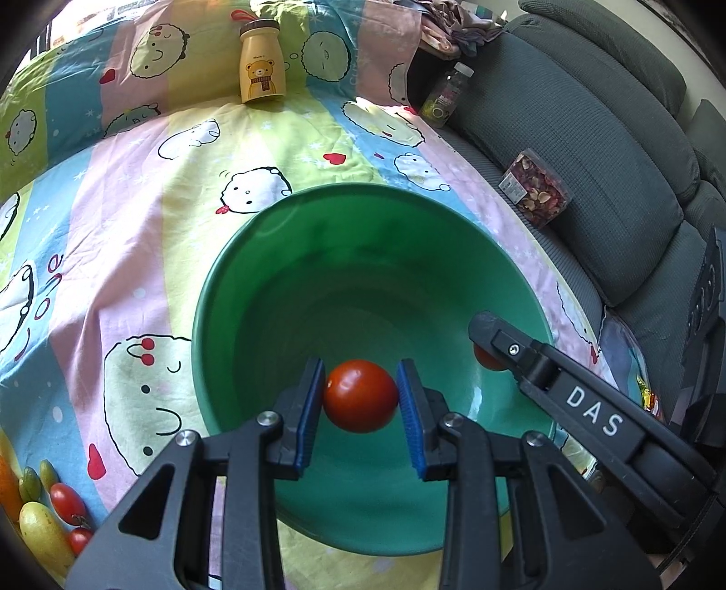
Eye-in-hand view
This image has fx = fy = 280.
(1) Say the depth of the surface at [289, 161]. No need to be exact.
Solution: 10 in
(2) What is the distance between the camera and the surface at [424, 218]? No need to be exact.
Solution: 7 in
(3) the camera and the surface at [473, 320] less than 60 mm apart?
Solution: No
